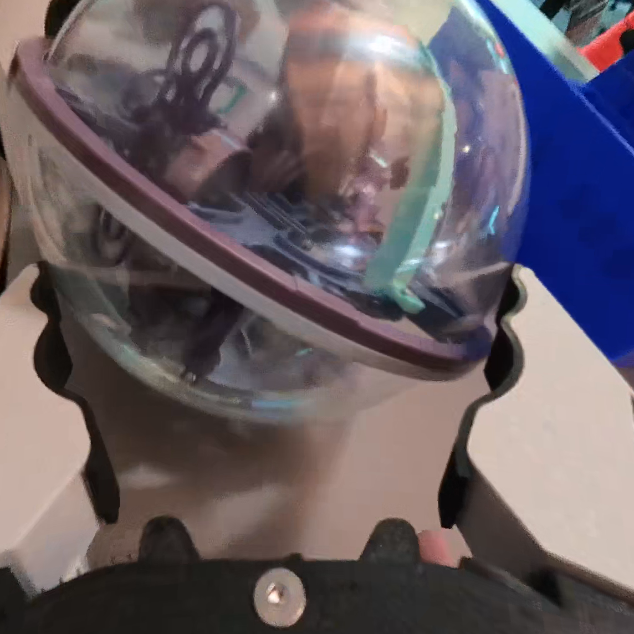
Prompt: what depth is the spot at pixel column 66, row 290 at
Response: 110 millimeters

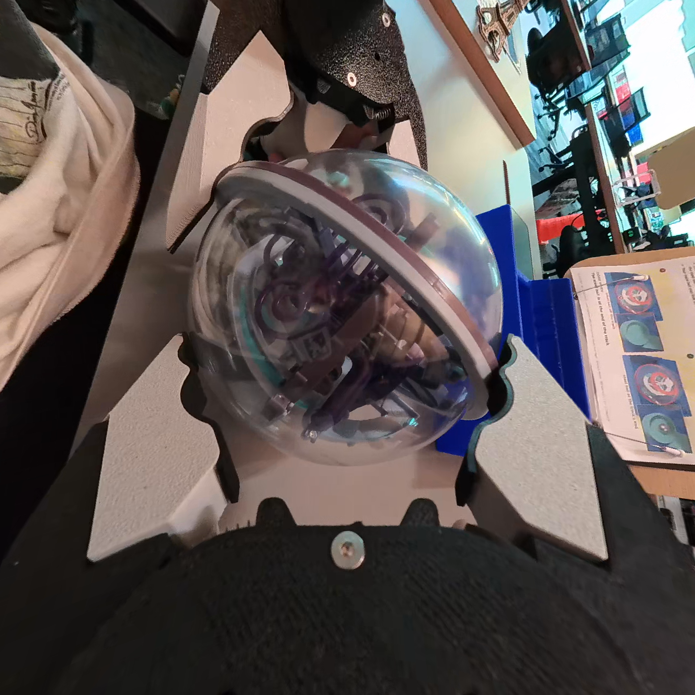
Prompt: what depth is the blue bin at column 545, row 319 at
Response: 453 millimeters

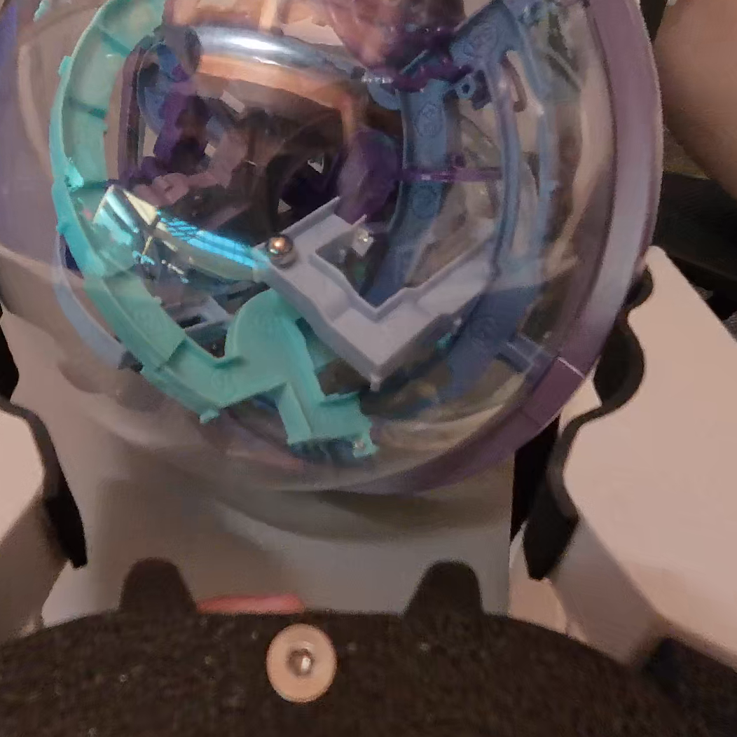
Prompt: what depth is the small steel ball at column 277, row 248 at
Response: 91 millimeters

